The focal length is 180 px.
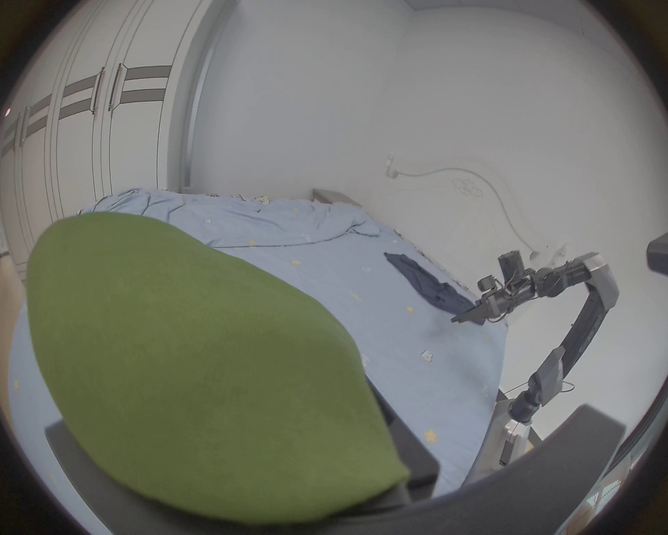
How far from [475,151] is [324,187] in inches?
56.63

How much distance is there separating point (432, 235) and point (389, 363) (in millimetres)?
1054

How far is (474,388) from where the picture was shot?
0.40m

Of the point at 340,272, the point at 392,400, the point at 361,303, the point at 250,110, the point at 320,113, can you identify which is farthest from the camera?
the point at 320,113

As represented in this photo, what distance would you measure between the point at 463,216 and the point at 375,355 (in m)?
1.07

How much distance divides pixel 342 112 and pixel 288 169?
30.15 inches

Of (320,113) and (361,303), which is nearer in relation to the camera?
(361,303)

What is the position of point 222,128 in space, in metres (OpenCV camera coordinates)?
(-0.833, -1.042, 1.006)

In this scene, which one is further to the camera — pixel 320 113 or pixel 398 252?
pixel 320 113

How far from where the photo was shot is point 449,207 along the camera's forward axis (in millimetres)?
1048

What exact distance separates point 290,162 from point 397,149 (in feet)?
3.13

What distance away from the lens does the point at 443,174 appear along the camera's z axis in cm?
104.1

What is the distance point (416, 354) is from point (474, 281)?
0.85 m

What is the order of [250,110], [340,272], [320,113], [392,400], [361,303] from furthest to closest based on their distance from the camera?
[320,113], [250,110], [340,272], [361,303], [392,400]

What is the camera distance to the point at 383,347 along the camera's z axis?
45.6 cm

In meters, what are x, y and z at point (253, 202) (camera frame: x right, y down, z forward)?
(-0.425, -0.343, 0.875)

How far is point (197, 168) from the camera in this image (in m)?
1.08

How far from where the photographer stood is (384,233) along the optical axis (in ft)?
4.22

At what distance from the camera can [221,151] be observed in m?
1.11

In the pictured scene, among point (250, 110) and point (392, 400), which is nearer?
point (392, 400)

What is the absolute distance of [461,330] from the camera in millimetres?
630

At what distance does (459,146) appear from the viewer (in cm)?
91.1

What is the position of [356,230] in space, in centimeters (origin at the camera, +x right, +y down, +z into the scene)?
(13.9, -23.0, 109.2)
